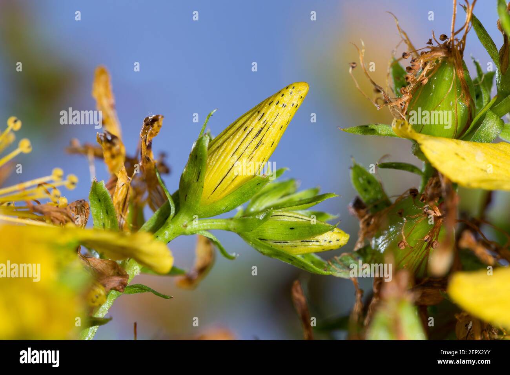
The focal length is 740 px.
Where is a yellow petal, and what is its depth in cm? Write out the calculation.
Location: (249, 142)
Endpoints: (201, 202), (302, 82)
Apparent span = √((302 - 201)² + (202 - 82)²) = 157 px
True span ≈ 1.1 cm
Distance = focal length · true span / apparent span = 740 · 1.1 / 157 = 5.2 cm
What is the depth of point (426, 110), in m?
0.052
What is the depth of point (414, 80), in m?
0.053
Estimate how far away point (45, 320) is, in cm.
4.1
